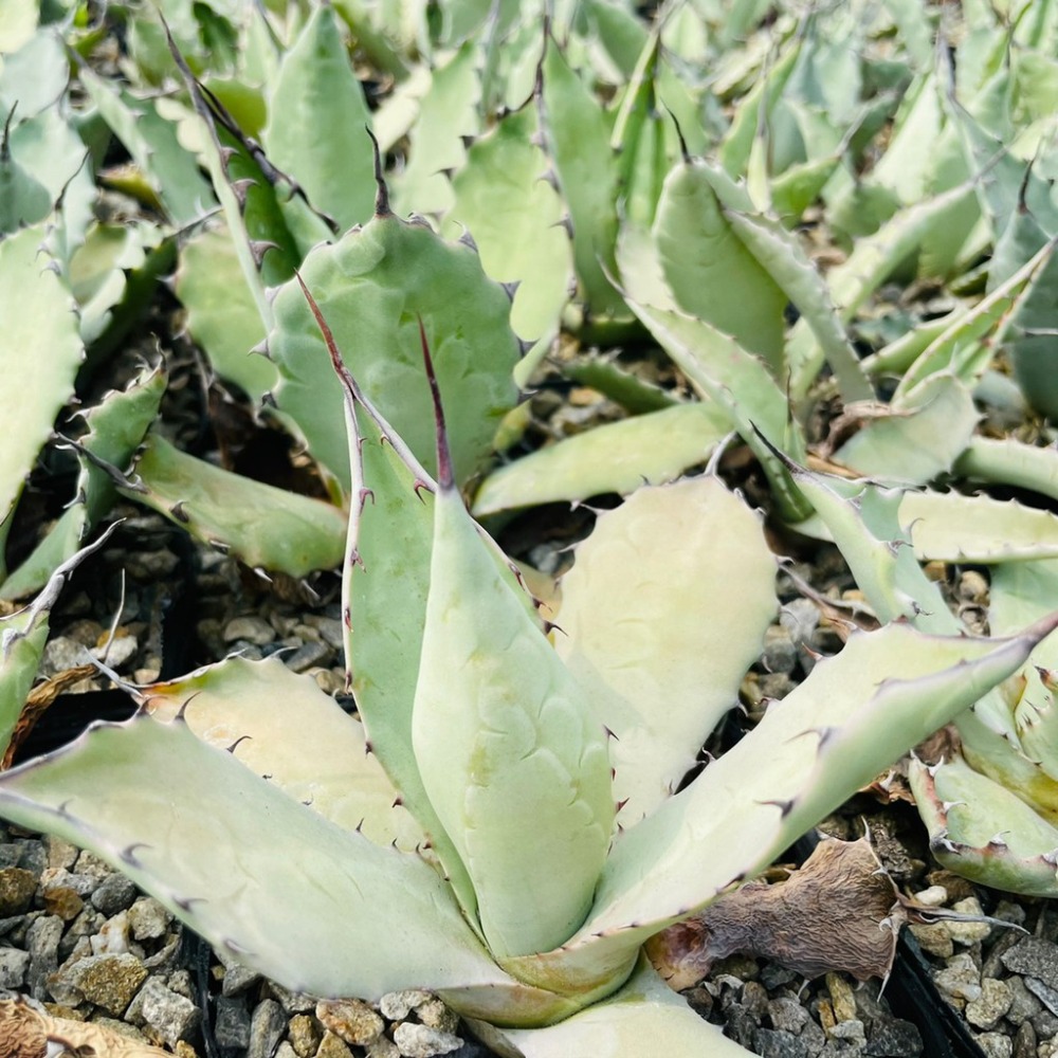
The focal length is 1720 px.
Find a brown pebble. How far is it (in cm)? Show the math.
Location: (350, 1020)
Edges: (316, 1006), (381, 1034)
Apparent size = √((381 − 316)² + (1034 − 1006)²) = 71 px
True size ≈ 1.3 cm
Distance = focal length × true size / apparent size = 1720 × 1.3 / 71 = 31.5 cm
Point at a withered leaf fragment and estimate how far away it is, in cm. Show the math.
Location: (795, 920)
Edges: (649, 954), (900, 897)
Apparent size = √((900 − 649)² + (954 − 897)²) = 257 px
True size ≈ 4.8 cm
Distance = focal length × true size / apparent size = 1720 × 4.8 / 257 = 32.1 cm
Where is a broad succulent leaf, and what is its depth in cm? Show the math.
Location: (505, 747)
Edges: (441, 451), (551, 946)
Apparent size = √((551 − 441)² + (946 − 451)²) = 507 px
True size ≈ 7.9 cm
Distance = focal length × true size / apparent size = 1720 × 7.9 / 507 = 26.8 cm
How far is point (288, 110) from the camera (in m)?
0.398
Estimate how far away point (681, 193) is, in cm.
38.7
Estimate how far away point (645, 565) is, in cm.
34.2
